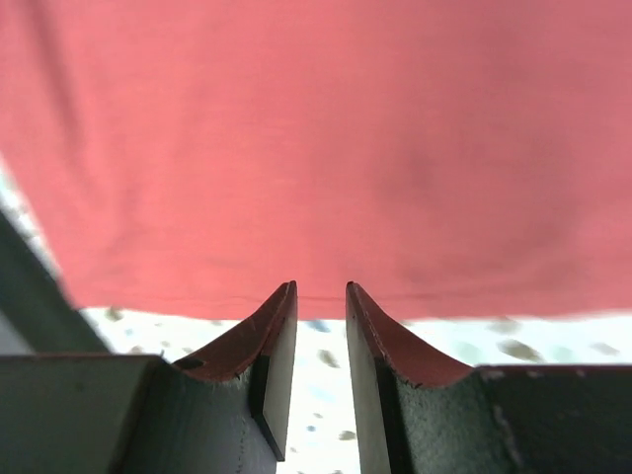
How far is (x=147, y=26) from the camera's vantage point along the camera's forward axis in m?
0.189

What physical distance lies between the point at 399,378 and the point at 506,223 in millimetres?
145

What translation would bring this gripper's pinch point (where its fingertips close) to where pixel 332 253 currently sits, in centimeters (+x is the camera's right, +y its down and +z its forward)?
(0.6, -1.2, 7.3)

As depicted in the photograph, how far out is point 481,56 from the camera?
152 millimetres

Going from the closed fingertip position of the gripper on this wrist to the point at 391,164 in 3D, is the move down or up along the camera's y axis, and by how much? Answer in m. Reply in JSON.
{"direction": "up", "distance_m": 0.055}

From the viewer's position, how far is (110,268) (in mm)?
295

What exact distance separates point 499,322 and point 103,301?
0.986ft

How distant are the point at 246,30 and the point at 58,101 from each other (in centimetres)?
13.6

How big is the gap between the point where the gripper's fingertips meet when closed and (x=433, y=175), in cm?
7.9

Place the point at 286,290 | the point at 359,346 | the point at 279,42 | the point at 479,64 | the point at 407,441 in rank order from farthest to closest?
the point at 279,42 > the point at 479,64 > the point at 286,290 > the point at 359,346 > the point at 407,441

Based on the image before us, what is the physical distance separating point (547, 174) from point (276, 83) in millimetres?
129

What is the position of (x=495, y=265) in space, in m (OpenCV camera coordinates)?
(0.086, 0.011, 0.194)

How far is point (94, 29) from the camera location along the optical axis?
0.199 metres

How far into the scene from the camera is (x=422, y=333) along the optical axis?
9.09 inches

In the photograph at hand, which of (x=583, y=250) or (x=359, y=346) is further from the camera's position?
(x=583, y=250)

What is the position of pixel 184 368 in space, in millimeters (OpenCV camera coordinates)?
(-25, 22, 69)

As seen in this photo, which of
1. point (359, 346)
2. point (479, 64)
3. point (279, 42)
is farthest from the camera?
point (279, 42)

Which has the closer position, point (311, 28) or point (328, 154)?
point (311, 28)

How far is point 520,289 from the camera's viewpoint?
19.6cm

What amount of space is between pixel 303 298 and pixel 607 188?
0.551ft

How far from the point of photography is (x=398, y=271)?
21.4 centimetres

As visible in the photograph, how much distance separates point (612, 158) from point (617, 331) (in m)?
0.091

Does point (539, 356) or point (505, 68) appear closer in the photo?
point (505, 68)

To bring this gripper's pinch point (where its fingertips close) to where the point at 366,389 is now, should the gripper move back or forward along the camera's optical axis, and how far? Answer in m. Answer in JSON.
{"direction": "back", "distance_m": 0.062}

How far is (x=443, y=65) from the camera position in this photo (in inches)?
6.20

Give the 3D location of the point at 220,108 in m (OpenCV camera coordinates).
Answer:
(-0.053, -0.069, 0.199)

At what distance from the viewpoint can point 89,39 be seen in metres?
0.203
